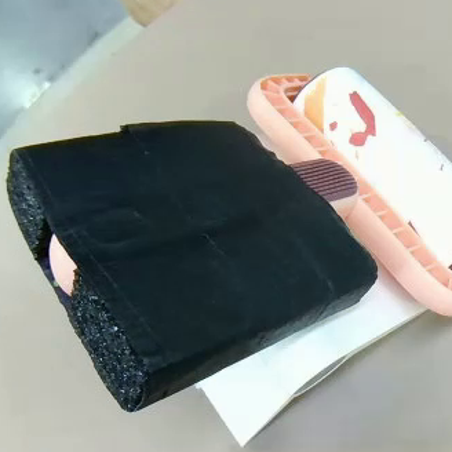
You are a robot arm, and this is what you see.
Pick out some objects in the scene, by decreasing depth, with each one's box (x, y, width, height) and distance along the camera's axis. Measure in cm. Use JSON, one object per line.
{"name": "white paper", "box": [198, 267, 226, 179], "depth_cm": 21.6}
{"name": "black foam block", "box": [7, 121, 369, 290], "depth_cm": 12.4}

